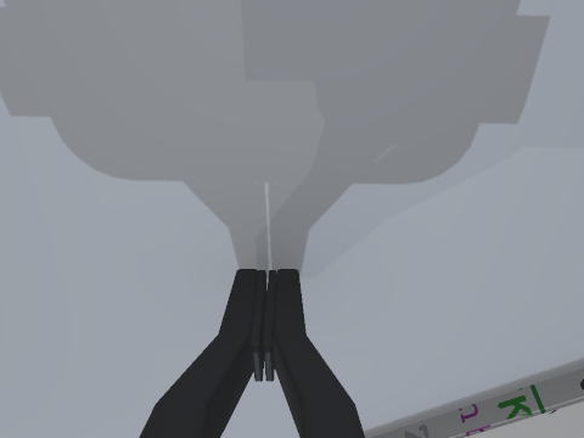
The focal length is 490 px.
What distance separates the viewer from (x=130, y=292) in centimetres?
14.3

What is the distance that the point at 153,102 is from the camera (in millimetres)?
107

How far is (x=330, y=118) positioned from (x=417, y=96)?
0.02 metres

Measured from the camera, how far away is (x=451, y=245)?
5.05 inches

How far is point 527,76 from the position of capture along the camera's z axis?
0.10 metres

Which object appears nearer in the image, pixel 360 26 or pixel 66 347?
pixel 360 26

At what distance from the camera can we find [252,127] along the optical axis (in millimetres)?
110

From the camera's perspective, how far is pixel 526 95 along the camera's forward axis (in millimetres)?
103

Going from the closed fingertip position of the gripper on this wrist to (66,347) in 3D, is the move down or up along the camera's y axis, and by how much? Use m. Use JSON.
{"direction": "down", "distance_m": 0.022}

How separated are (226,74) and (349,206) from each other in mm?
43

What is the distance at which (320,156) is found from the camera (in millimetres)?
114

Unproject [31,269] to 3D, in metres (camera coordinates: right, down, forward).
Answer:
(-0.072, 0.014, 0.138)

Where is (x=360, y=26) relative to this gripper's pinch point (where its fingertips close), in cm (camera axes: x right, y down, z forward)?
(2.0, -5.7, -3.6)

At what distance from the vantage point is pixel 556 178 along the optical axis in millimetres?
115

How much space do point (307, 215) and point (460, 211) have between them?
0.127 feet

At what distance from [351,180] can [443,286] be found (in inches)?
1.78

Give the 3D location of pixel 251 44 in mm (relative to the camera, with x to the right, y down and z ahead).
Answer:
(-8, -35, 99)

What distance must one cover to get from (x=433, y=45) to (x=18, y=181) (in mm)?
101

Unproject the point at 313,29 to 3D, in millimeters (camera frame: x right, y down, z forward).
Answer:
(4, -38, 97)

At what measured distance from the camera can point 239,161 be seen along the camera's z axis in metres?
0.12
